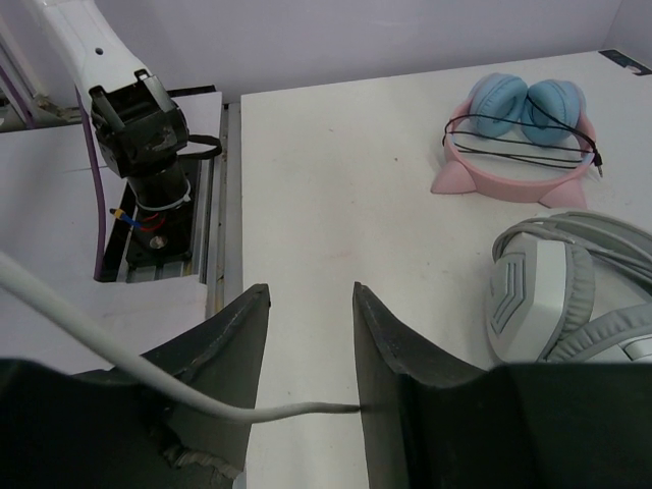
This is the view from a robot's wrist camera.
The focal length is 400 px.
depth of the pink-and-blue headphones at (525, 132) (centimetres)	54.8
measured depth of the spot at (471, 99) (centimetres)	53.4
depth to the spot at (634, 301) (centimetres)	36.2
